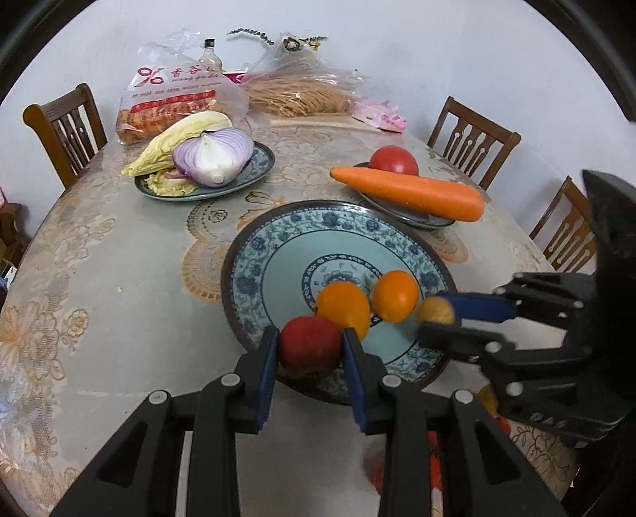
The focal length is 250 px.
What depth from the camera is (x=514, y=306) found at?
0.358 feet

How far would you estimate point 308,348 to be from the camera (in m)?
0.102

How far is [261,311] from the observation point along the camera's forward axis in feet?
0.493

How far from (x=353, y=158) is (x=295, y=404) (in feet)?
1.192

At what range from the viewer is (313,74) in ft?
1.516

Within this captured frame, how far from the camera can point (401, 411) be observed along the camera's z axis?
0.062 metres

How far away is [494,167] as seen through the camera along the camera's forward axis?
2.334 ft

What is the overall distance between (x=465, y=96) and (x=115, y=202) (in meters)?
1.561

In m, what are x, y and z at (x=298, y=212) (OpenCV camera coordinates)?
(-0.008, -0.053, 0.210)

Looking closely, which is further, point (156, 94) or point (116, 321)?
point (156, 94)

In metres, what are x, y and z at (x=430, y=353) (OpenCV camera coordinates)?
(0.081, 0.054, 0.139)

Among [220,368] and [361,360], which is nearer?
[361,360]

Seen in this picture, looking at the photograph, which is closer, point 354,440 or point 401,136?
point 354,440

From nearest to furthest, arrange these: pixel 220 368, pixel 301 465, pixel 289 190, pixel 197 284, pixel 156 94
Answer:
1. pixel 301 465
2. pixel 220 368
3. pixel 197 284
4. pixel 289 190
5. pixel 156 94

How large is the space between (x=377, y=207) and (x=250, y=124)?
346 mm

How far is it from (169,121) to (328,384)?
1.507 ft

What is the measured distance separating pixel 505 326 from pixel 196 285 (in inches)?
11.07

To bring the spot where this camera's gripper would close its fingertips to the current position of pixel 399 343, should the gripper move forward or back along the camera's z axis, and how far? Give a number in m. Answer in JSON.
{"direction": "forward", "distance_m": 0.019}

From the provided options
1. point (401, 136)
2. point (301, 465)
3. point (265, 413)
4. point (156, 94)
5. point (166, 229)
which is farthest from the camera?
point (401, 136)

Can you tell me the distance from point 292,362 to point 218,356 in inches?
2.27

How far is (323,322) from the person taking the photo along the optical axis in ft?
0.364

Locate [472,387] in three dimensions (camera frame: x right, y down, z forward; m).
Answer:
(0.123, 0.087, 0.136)

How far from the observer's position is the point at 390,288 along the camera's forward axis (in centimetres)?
14.6

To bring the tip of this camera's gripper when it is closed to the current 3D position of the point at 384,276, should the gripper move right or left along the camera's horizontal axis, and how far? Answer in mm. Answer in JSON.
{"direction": "right", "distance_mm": 50}

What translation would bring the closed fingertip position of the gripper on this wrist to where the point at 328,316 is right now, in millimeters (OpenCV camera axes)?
(12, -10, 1)

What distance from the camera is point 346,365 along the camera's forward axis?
0.101 meters

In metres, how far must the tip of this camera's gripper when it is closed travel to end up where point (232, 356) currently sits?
0.048
